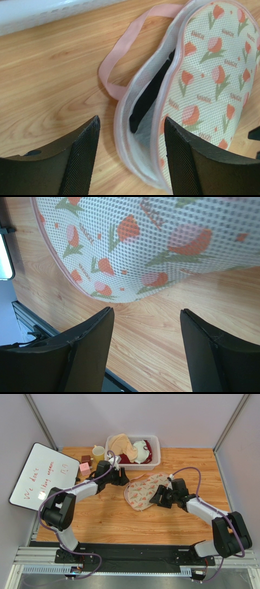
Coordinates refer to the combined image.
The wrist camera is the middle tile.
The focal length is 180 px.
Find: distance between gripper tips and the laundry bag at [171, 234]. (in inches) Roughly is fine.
3 inches
